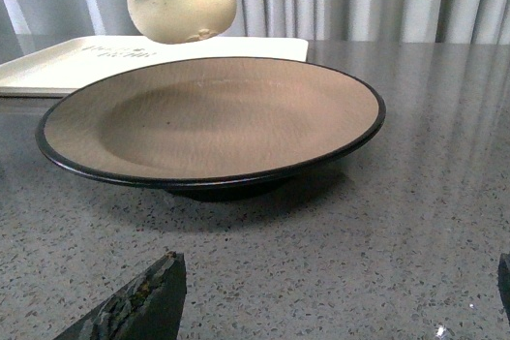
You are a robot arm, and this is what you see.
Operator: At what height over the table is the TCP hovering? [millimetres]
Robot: Roughly 68 mm.
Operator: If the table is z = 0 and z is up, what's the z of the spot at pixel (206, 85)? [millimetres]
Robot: Roughly 37 mm.
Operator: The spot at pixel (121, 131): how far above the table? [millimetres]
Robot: Roughly 29 mm.
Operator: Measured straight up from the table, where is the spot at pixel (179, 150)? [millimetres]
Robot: Roughly 15 mm.
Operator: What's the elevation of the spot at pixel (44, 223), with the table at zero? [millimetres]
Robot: Roughly 0 mm.
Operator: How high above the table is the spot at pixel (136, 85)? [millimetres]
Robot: Roughly 46 mm.
